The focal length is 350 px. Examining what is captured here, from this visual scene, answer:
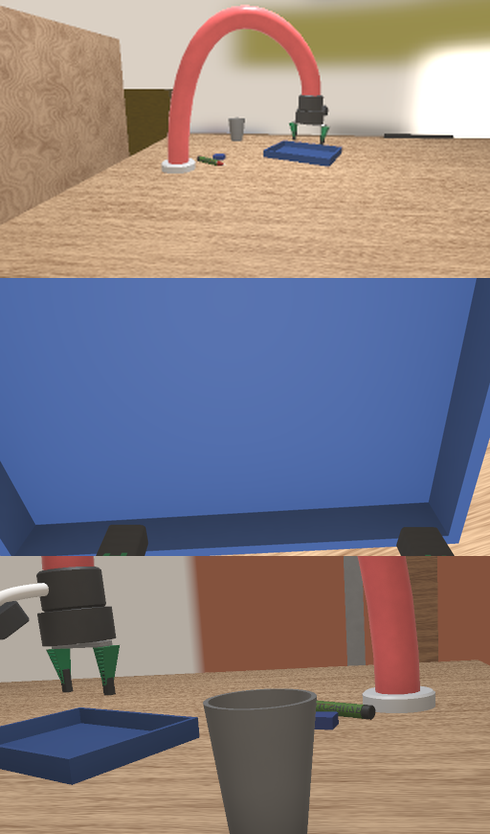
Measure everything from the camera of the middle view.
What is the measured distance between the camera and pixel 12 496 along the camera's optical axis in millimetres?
168

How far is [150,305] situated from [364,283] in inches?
2.92

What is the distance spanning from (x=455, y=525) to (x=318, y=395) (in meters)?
0.080

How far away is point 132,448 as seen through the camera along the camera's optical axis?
157 mm

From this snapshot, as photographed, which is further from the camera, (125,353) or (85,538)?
(85,538)

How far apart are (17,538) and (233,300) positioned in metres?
0.150

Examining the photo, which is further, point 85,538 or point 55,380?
point 85,538

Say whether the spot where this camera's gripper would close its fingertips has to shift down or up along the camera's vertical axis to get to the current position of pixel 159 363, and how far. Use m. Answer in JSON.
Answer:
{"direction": "up", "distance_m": 0.057}

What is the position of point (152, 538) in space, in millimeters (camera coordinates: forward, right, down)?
(167, -44, 57)

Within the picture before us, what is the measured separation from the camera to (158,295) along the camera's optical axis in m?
0.124

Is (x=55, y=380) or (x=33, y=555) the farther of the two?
(x=33, y=555)

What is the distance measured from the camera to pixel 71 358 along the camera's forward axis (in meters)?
0.136

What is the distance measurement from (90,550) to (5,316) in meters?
0.105

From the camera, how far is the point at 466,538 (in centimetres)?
18.5

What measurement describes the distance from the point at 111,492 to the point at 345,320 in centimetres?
13.0

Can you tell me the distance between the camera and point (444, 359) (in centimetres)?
13.3

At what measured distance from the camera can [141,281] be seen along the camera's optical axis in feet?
0.398

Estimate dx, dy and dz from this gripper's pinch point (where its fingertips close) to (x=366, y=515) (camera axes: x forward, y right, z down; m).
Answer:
(0.055, 0.048, 0.009)

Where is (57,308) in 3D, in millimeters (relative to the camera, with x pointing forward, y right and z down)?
(127, -67, -39)

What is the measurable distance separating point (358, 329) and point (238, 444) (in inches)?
2.65

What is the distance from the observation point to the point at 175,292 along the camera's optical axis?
123 mm

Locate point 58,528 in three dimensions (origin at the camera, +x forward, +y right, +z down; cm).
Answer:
(17.8, -9.4, 5.6)

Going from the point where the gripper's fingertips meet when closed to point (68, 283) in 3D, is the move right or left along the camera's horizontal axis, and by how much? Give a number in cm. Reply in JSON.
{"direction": "left", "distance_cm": 6.9}

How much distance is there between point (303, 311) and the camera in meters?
0.125

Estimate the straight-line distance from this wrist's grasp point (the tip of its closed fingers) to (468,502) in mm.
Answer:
87
